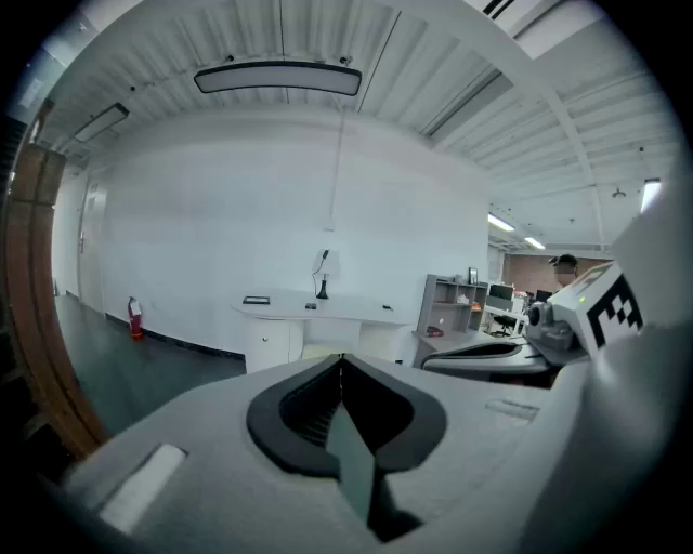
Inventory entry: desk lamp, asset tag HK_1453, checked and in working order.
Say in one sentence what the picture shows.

A wide fisheye view from a gripper shows an office-like room with a white desk and lamp against a plain white wall.

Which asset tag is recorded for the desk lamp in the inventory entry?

HK_1453

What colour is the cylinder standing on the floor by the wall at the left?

Red

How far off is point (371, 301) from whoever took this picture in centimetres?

134 cm.

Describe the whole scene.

A fisheye view looks past a gripper with black-edged fingers into a bright room with white walls and a ribbed white ceiling. A white desk with a lamp on it stands against the far wall, and a red fire extinguisher sits on the dark floor to the left. On the right are grey shelves, an office area and a white device with a black-and-white square marker.

